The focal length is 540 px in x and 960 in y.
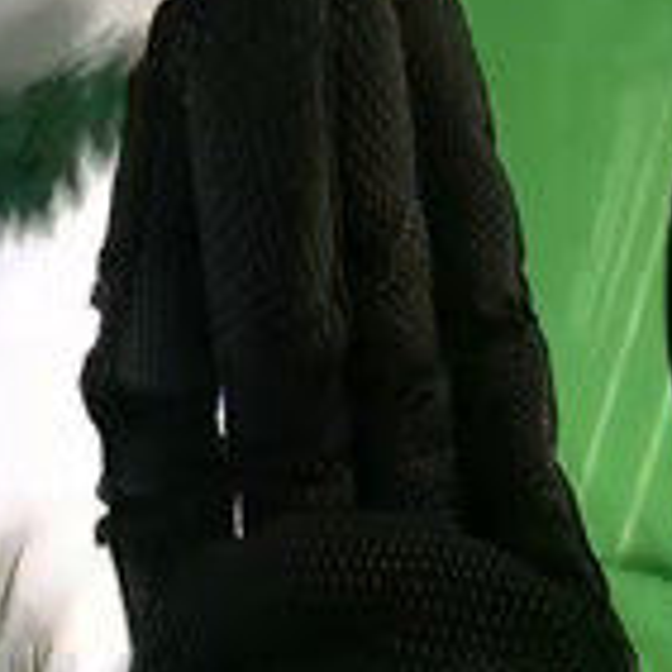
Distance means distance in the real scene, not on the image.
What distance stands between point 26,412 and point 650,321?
1.308 m

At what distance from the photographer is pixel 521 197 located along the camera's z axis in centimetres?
127.0

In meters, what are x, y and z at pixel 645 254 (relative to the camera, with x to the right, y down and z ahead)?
(0.705, -0.104, 1.182)

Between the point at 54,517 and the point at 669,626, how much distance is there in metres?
1.430

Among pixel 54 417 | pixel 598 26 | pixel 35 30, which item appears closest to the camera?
pixel 35 30

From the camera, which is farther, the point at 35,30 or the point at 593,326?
the point at 593,326

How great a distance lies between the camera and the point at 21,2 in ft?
0.486

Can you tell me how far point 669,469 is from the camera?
1.227 metres

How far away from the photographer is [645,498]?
125.3 centimetres

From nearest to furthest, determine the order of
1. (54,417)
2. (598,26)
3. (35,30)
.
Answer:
(35,30), (54,417), (598,26)

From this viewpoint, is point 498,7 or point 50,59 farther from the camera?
point 498,7

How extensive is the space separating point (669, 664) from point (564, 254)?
60.7 cm

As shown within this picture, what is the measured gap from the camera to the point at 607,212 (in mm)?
1198

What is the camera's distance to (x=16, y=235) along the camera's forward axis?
165 mm

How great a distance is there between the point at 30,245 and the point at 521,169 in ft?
4.051

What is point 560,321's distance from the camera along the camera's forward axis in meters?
1.274

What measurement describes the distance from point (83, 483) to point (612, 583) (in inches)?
53.73

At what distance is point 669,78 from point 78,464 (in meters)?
1.263

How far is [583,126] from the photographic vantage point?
1.191 m

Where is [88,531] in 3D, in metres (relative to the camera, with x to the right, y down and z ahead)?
(-0.102, 0.045, 0.231)

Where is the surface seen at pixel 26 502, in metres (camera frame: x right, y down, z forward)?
(-0.109, 0.033, 0.197)

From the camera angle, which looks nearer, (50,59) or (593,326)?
(50,59)

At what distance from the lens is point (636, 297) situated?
120.2 centimetres
